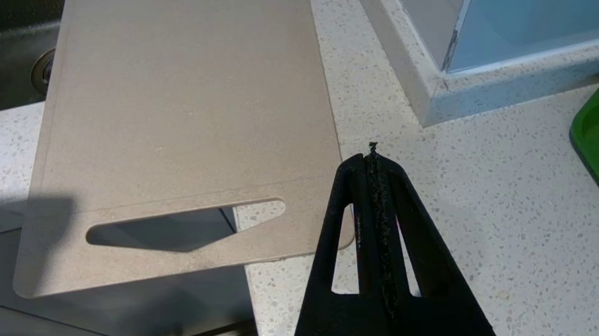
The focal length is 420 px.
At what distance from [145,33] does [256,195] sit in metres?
0.227

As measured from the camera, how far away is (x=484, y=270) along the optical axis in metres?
0.292

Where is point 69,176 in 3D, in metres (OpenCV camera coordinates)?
(-0.193, 0.008, 0.364)

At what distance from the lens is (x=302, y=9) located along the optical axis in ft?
1.445

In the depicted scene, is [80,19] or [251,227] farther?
[80,19]

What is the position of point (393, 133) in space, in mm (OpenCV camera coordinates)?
(82, -29, 359)

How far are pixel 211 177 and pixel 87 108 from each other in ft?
0.480

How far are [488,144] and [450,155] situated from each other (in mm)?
36

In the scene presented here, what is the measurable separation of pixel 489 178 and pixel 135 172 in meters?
0.294

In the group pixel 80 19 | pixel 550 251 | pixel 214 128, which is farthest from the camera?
pixel 80 19

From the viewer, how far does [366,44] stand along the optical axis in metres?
0.412

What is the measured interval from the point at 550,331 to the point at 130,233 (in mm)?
320

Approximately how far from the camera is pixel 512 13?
0.284 metres

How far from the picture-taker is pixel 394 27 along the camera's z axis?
0.354 meters

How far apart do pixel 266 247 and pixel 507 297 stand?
178 millimetres

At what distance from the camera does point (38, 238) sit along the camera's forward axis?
1.107 feet

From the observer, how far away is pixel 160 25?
1.464ft

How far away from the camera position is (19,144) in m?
0.391

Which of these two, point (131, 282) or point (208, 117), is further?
point (208, 117)

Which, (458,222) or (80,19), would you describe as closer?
(458,222)

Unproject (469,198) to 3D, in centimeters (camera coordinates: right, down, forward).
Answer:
(13.6, 2.5, 32.2)

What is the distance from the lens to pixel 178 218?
0.340 meters

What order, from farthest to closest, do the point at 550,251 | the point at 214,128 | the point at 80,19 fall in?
the point at 80,19 → the point at 214,128 → the point at 550,251
